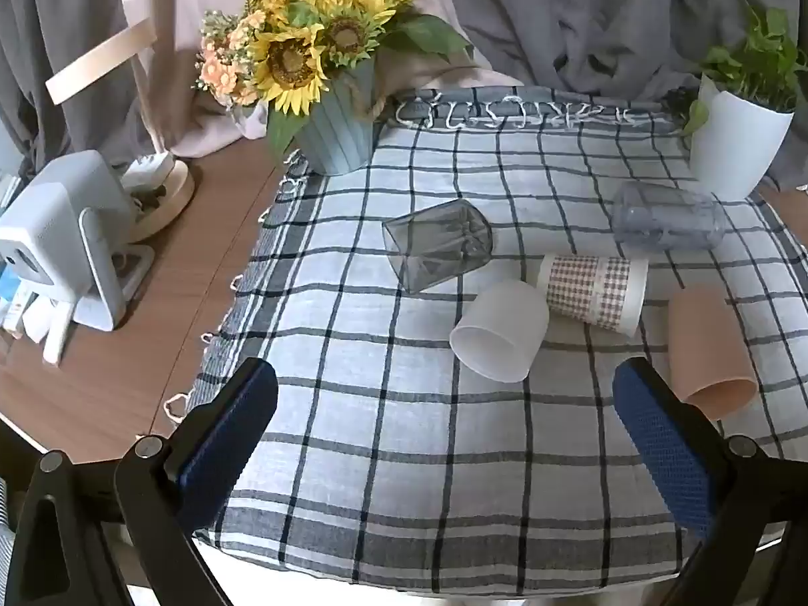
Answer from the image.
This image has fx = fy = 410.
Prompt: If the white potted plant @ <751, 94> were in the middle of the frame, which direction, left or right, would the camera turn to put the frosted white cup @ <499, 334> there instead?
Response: left

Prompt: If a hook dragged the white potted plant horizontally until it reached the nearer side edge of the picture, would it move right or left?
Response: right

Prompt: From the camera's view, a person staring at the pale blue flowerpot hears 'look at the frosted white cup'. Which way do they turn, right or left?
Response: right

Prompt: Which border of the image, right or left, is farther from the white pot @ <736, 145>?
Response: left

